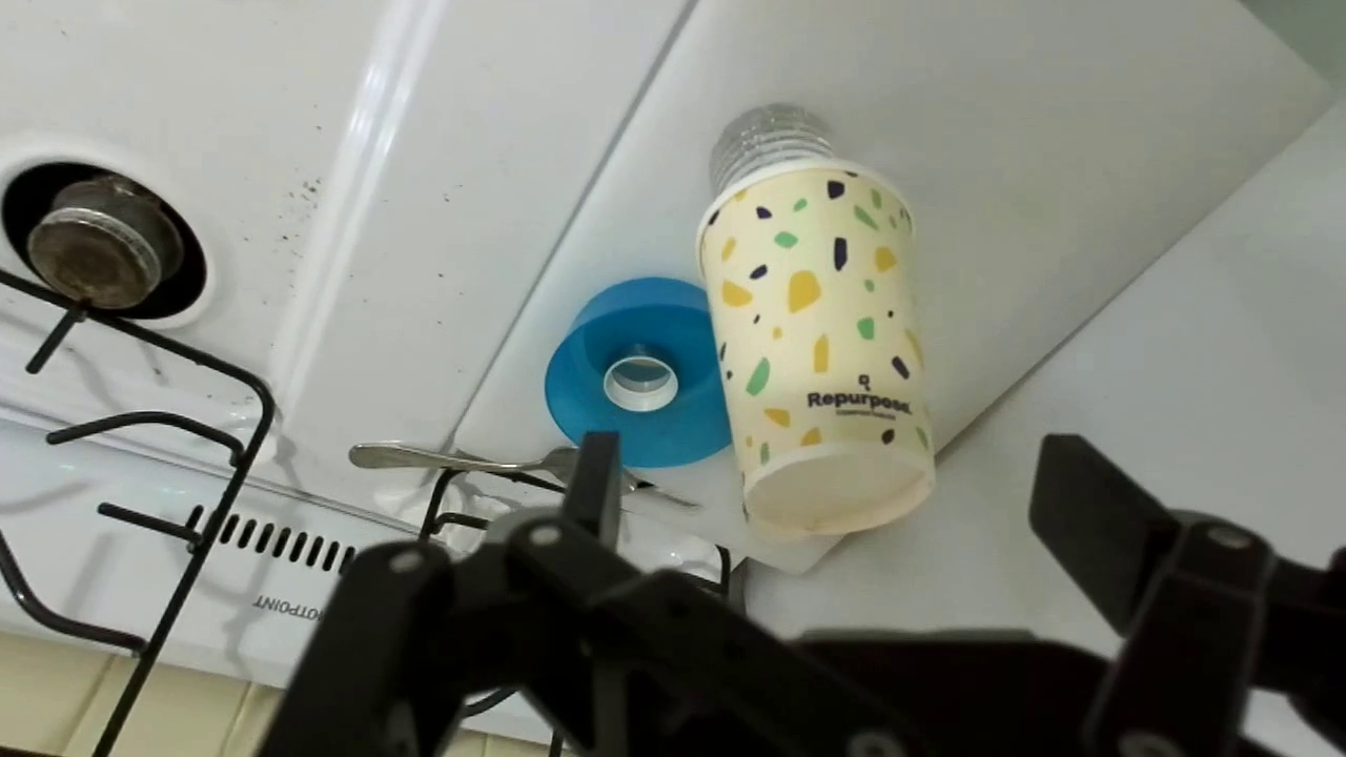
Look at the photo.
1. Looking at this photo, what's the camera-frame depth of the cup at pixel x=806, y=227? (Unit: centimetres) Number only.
26.7
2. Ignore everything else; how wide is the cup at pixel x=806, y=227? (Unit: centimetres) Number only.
6.7
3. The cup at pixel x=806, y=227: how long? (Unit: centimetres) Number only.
13.3
